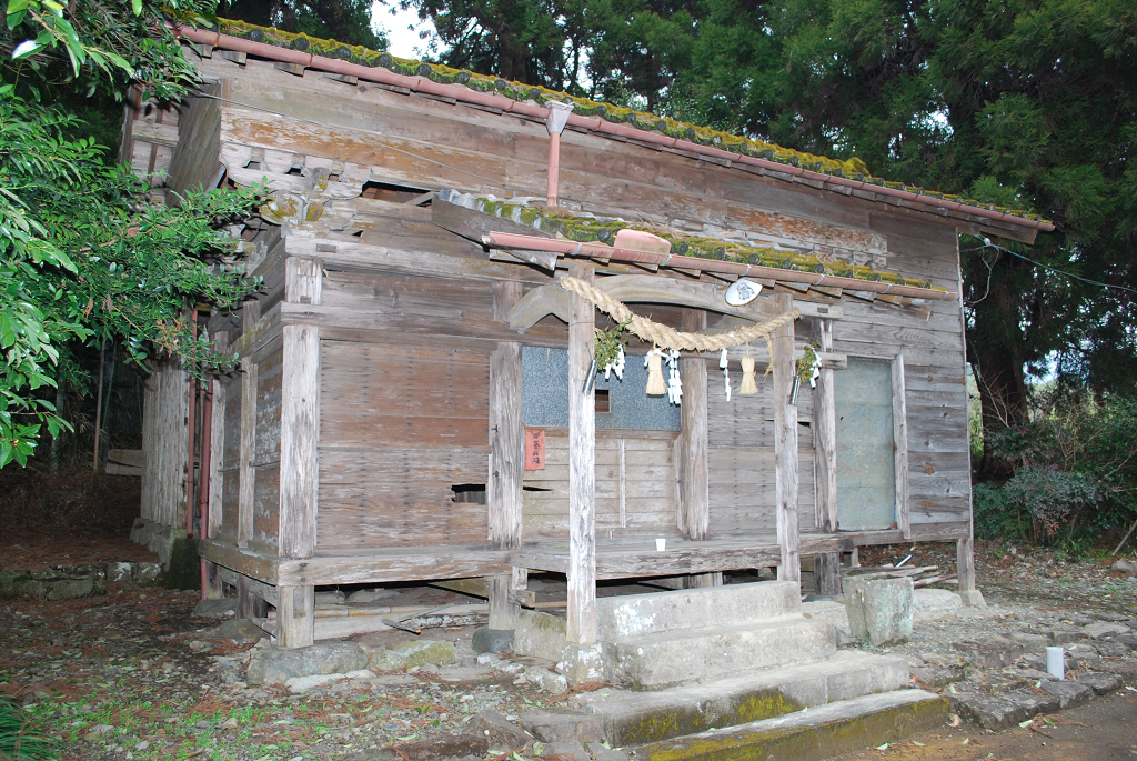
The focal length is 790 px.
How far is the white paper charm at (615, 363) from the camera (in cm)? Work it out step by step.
Edges: (623, 346), (618, 378)
Real size ≈ 27.3 cm
Size in pixels = √((623 - 618)² + (378 - 346)²) = 32 px
Depth = focal length · real size / size in pixels = 790 · 27.3 / 32 = 674.0 cm
